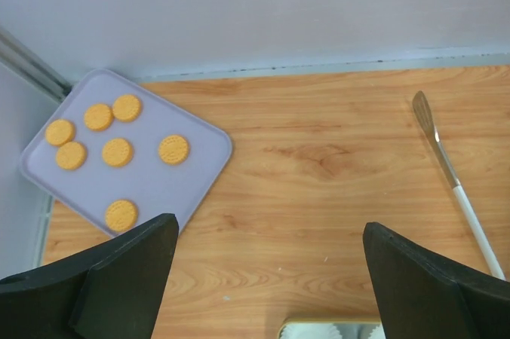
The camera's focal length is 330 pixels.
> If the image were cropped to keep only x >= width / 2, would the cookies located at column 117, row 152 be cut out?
yes
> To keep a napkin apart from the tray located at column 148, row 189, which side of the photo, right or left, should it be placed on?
right
